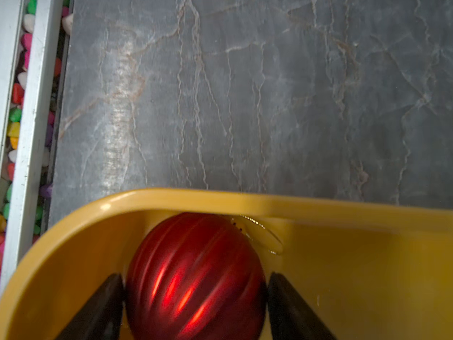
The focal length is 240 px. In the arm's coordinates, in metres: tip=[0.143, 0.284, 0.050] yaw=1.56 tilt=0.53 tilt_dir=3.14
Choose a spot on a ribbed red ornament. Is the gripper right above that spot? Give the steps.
Ribbed red ornament: at (194, 277)
Spot straight below the gripper: (194, 290)
Error right in the image ≈ 0.000 m
Error up in the image ≈ 0.011 m
Image right, in the arm's axes = (cos(yaw), sin(yaw)) = (cos(1.56), sin(1.56)) = (0.011, 1.000)
Image up, in the arm's axes = (-sin(yaw), cos(yaw)) = (-1.000, 0.011)
Move = error right × image right + error up × image up = 0.000 × (0.011, 1.000) + 0.011 × (-1.000, 0.011) = (-0.011, 0.000) m
Target = tip + move = (0.143, 0.284) + (-0.011, 0.000) = (0.132, 0.284) m
Length of the move = √((-0.011)² + 0.000²) = 0.011 m
Lined up (within 0.02 m)? 0.011 < 0.02, so yes
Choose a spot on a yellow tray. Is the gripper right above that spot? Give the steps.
Yellow tray: at (418, 283)
Spot straight below the gripper: (194, 290)
Error right in the image ≈ 0.117 m
Error up in the image ≈ -0.011 m, after correcting for the viewing angle (in raw pixels, the point is above the landing spot)
Image right, in the arm's axes = (cos(yaw), sin(yaw)) = (cos(1.56), sin(1.56)) = (0.011, 1.000)
Image up, in the arm's axes = (-sin(yaw), cos(yaw)) = (-1.000, 0.011)
Move = error right × image right + error up × image up = 0.117 × (0.011, 1.000) + (-0.011) × (-1.000, 0.011) = (0.012, 0.117) m
Target = tip + move = (0.143, 0.284) + (0.012, 0.117) = (0.155, 0.401) m
Length of the move = √(0.012² + 0.117²) = 0.118 m
Lined up (within 0.02 m)? 0.118 ≥ 0.02, so no
